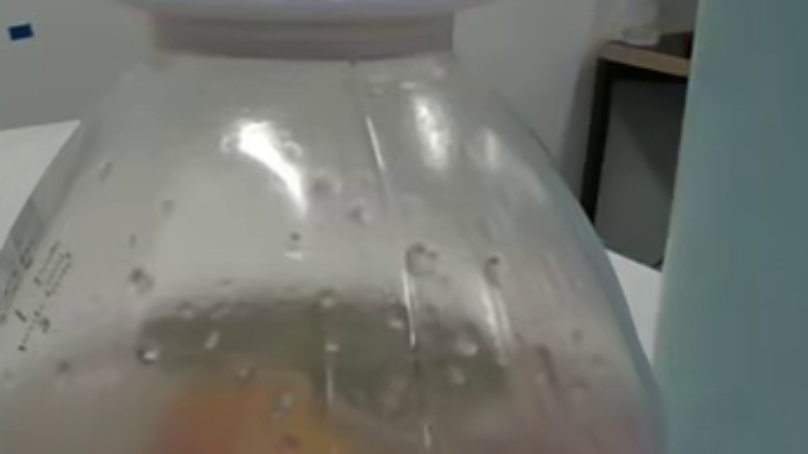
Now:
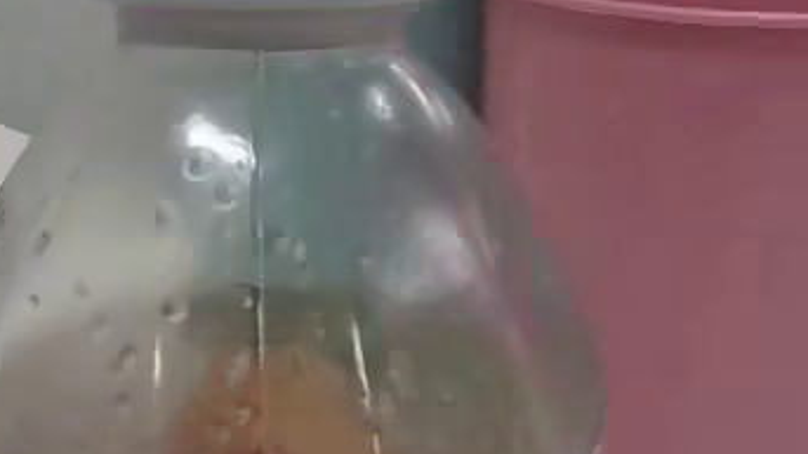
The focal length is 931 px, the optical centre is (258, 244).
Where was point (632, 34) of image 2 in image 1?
out of view
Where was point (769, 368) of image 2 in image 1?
out of view
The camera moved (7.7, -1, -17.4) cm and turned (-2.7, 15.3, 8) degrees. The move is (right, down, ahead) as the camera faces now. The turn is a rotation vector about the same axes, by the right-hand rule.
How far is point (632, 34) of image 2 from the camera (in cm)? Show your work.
Same point in image 1: out of view, so can't triangulate
Estimated depth ≈ 25.1 cm
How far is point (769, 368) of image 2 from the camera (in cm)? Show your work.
Same point in image 1: out of view, so can't triangulate
Estimated depth ≈ 27.6 cm
